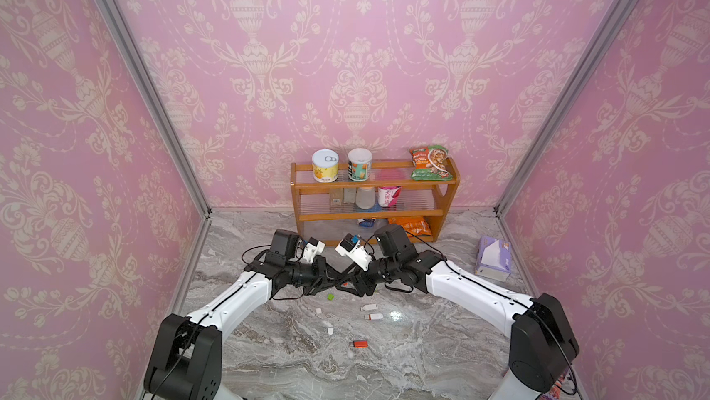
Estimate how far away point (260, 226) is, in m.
1.17
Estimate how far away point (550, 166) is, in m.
0.99
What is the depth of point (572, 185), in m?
0.90
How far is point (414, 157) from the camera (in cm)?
92.6
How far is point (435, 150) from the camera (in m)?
0.92
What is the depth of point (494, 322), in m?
0.51
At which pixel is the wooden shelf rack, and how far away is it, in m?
(327, 212), 1.047 m
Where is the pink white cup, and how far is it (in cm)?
(388, 196), 98.0 cm
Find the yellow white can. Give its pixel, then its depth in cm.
(325, 162), 87.0 cm
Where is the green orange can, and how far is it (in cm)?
(360, 159), 85.9 cm
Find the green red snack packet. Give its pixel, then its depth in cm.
(430, 164), 88.6 cm
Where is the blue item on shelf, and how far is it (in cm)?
(367, 223), 112.6 cm
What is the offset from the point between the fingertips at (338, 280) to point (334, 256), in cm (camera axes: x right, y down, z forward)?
-1.3, -6.9, -6.4
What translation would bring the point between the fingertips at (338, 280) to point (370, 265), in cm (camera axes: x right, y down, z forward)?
7.5, -4.7, -7.1
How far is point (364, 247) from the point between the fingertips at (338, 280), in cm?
13.3
